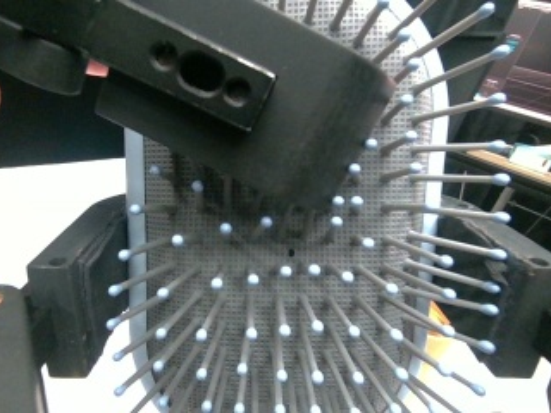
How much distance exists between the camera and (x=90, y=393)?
198 mm

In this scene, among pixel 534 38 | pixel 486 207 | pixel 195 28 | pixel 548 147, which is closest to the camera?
pixel 195 28

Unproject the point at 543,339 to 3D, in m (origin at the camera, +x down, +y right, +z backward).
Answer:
(0.026, 0.052, -0.077)

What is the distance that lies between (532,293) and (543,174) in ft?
4.124

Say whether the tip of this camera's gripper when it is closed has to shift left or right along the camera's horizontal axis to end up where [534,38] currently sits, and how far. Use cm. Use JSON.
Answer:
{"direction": "right", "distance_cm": 88.3}

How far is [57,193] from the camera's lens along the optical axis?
376 mm

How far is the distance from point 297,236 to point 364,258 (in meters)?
0.017

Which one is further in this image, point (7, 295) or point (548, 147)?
point (548, 147)

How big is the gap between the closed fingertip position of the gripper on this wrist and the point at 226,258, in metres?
0.029

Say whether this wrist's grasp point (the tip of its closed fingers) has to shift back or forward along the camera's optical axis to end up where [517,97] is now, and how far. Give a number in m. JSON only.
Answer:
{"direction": "forward", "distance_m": 1.303}

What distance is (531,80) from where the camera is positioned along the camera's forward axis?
1385 millimetres

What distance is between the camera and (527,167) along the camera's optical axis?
113.4cm

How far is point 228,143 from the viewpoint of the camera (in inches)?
2.05

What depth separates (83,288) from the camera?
0.068 metres

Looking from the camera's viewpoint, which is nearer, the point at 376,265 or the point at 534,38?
the point at 376,265

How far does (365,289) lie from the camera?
91 mm

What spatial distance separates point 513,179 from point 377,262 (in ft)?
3.560

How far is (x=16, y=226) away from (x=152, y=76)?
0.336 metres

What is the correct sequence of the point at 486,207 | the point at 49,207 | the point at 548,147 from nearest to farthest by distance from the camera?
the point at 49,207 < the point at 548,147 < the point at 486,207

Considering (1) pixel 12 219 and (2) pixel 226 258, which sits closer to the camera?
(2) pixel 226 258

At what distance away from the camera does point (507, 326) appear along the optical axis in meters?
0.078

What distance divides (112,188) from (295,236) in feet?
1.272

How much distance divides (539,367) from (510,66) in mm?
1370

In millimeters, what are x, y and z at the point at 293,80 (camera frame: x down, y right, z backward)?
(-17, 2, -50)

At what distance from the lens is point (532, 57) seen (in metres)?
1.364

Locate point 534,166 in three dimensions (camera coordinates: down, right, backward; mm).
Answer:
(-116, 736, -1124)

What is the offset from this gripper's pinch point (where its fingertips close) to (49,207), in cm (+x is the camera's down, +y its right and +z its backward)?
(-0.6, -22.2, -23.6)
